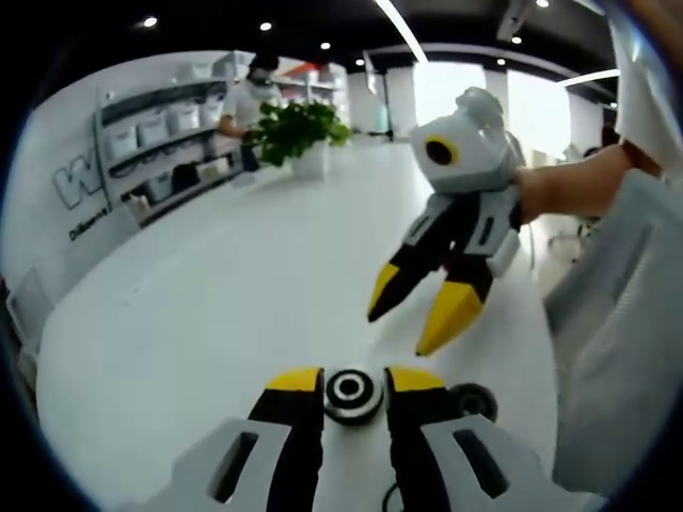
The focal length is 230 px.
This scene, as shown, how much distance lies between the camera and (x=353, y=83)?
3875 millimetres

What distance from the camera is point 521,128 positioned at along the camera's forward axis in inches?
122.16

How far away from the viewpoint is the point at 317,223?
0.403 metres

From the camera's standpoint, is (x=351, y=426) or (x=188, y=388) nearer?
(x=351, y=426)

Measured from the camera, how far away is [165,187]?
5.001ft

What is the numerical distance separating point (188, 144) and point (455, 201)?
2.880 metres

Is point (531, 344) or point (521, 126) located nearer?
point (531, 344)

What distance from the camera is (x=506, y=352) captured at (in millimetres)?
147

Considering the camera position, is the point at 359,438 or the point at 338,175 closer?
the point at 359,438

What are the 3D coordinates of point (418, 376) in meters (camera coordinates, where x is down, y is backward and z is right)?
(0.052, -0.091, 0.032)

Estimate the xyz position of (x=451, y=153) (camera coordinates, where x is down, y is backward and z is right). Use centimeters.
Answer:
(-7.7, -13.7, 7.3)

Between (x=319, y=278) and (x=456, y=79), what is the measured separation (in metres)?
5.381

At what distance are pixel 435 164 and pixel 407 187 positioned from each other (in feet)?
1.349

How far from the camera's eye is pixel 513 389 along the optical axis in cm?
11.8

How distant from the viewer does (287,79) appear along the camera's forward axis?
2.224 metres

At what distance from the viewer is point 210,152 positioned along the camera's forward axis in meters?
2.161

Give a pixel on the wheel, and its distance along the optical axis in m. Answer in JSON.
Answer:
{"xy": [352, 394], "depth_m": 0.125}

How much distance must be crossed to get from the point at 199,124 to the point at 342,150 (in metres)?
1.479
